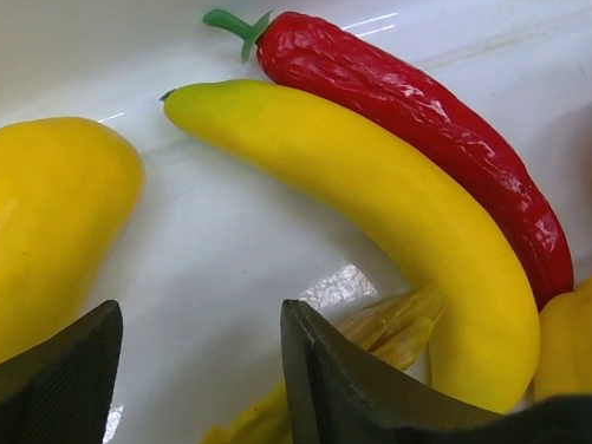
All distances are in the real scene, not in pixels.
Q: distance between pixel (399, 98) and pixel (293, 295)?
7.5 cm
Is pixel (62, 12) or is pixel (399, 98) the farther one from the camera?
pixel (399, 98)
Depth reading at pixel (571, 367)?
15.4 cm
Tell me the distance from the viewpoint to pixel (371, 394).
8.0 cm
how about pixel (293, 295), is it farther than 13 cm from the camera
yes
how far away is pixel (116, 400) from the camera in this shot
16.9 cm
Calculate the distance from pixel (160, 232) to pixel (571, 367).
13.5 cm
